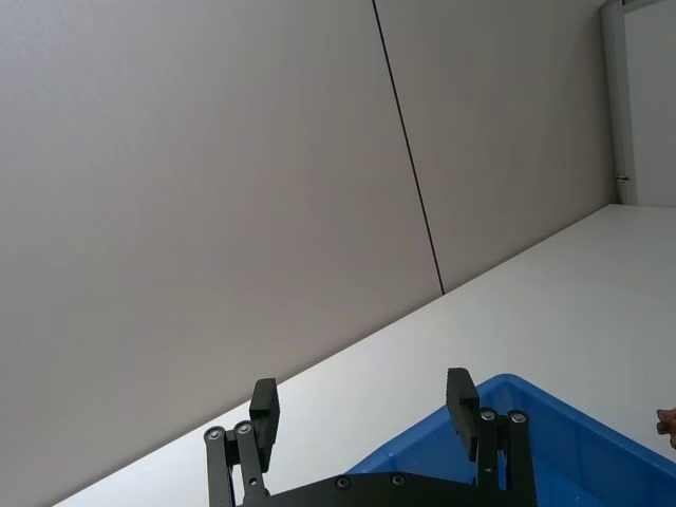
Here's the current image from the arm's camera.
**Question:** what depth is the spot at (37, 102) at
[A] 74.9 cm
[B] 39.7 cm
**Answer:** [B] 39.7 cm

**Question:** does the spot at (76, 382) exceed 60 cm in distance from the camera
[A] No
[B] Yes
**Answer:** [A] No

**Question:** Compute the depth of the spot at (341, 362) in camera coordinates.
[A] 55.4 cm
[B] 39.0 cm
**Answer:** [A] 55.4 cm

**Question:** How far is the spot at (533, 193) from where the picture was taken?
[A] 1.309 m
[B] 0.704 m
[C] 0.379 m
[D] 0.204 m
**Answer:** [B] 0.704 m

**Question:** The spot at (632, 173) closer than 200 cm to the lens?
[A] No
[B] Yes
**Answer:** [B] Yes

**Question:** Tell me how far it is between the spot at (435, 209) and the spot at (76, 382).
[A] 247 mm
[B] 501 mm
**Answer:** [B] 501 mm

